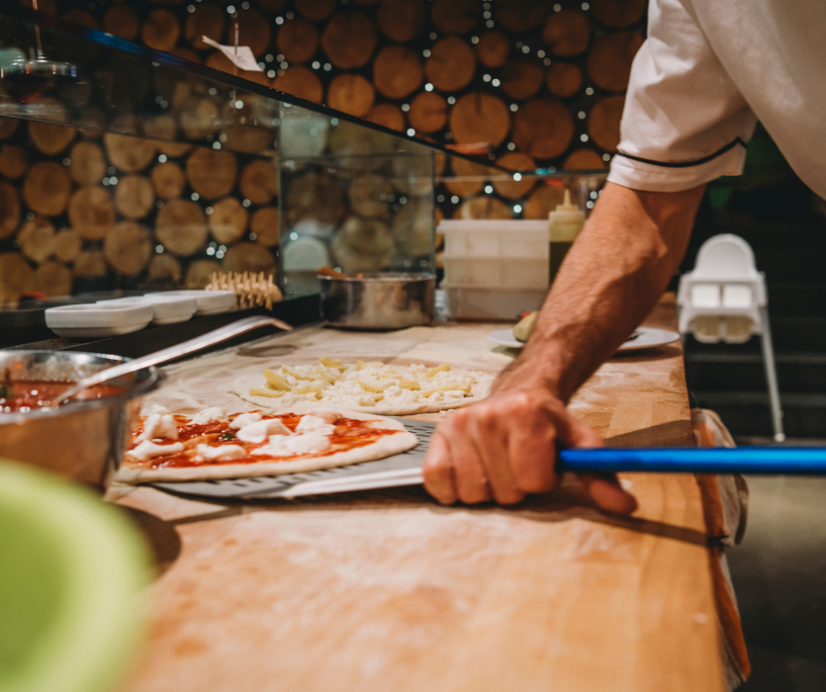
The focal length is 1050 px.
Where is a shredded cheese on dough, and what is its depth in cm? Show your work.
Location: (372, 384)
Opposite edges: (250, 387), (488, 385)
Span in pixels = sqrt((488 - 250)**2 + (387 - 385)**2) = 238 px
Actual span ~ 30.6 cm
Distance from the camera = focal length * actual span / span in pixels = 1050 * 30.6 / 238 = 135.0 cm
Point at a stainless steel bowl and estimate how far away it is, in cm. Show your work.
Location: (379, 300)
Opposite edges: (321, 302), (435, 299)
Span in pixels = sqrt((435 - 321)**2 + (302 - 299)**2) = 114 px
Actual span ~ 20.6 cm
Distance from the camera = focal length * actual span / span in pixels = 1050 * 20.6 / 114 = 189.7 cm
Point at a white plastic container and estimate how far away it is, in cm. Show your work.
Location: (98, 319)
Opposite edges: (46, 322), (152, 315)
Span in pixels = sqrt((152 - 46)**2 + (322 - 315)**2) = 106 px
Actual span ~ 14.1 cm
Distance from the camera = focal length * actual span / span in pixels = 1050 * 14.1 / 106 = 139.7 cm
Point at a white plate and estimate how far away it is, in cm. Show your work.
Location: (630, 344)
Opposite edges: (488, 339), (679, 335)
Span in pixels = sqrt((679 - 488)**2 + (339 - 335)**2) = 191 px
Actual span ~ 30.0 cm
Distance from the camera = focal length * actual span / span in pixels = 1050 * 30.0 / 191 = 164.9 cm
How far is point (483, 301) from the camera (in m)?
2.11
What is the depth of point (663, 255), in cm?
124.1
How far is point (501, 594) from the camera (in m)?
0.85
